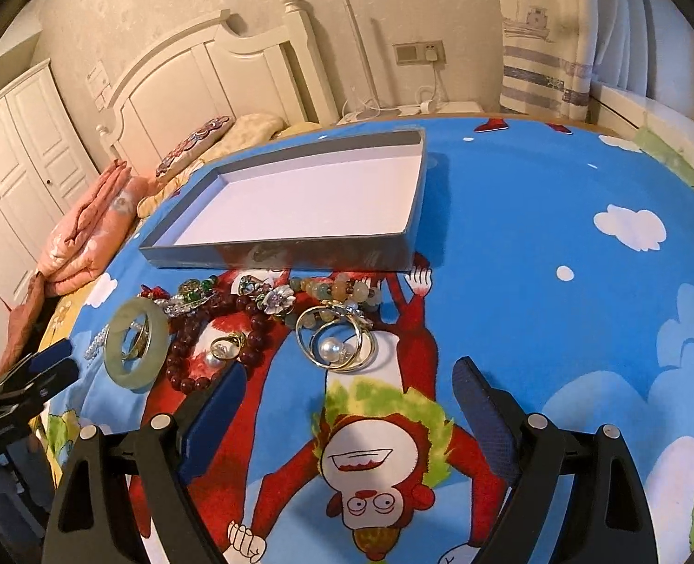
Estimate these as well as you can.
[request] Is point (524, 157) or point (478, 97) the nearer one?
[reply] point (524, 157)
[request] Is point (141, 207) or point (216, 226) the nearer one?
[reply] point (216, 226)
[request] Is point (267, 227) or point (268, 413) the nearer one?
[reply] point (268, 413)
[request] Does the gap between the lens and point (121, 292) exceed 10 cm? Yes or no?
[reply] Yes
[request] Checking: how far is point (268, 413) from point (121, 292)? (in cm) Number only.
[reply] 28.1
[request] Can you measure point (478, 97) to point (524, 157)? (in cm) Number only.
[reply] 83.0
